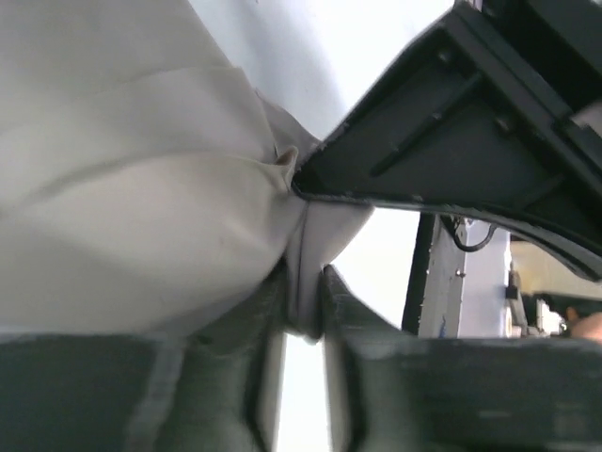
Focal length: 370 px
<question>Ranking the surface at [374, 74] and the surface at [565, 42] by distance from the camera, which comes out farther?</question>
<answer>surface at [374, 74]</answer>
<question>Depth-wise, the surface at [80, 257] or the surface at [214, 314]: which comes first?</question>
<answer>surface at [80, 257]</answer>
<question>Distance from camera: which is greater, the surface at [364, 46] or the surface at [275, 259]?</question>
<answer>surface at [364, 46]</answer>
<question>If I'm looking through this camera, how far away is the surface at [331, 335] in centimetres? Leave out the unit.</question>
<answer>8.8</answer>
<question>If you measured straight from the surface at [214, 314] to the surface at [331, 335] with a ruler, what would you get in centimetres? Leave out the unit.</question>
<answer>4.8</answer>
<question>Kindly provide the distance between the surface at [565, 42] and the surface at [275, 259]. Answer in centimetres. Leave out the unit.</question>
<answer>10.7</answer>
